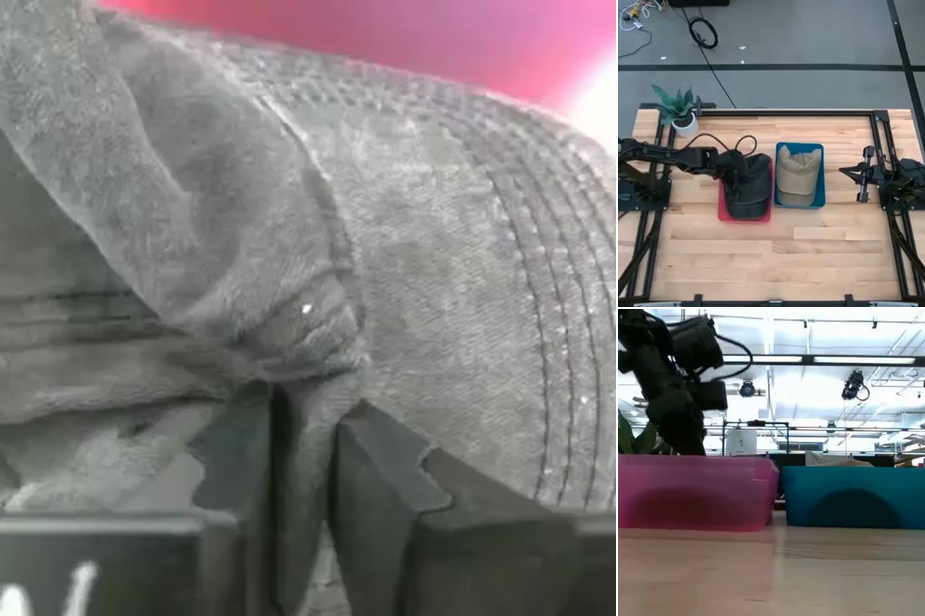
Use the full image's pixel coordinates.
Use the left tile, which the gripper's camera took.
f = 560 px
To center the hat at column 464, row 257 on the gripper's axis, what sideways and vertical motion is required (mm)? Right by 31 mm, then up by 30 mm
